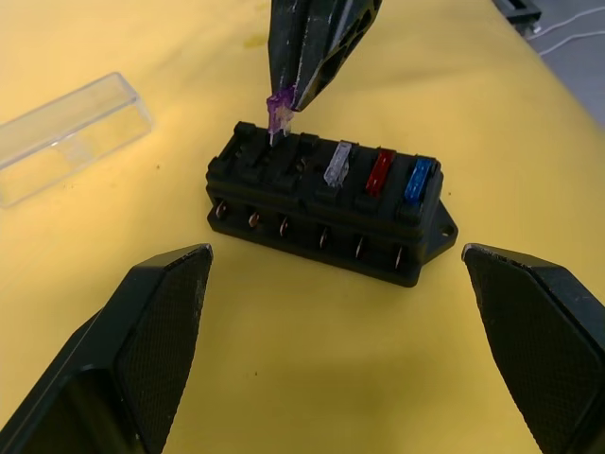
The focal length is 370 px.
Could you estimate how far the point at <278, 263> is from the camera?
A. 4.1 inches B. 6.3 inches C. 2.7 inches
B
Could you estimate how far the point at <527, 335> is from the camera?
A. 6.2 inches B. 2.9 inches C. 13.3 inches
B
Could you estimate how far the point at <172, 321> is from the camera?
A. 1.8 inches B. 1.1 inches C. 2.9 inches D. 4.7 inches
C
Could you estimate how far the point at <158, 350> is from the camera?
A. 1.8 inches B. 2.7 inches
B
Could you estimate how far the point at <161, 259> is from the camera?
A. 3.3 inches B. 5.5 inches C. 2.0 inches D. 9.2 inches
A
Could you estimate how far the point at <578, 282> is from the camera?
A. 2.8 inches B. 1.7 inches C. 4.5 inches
A
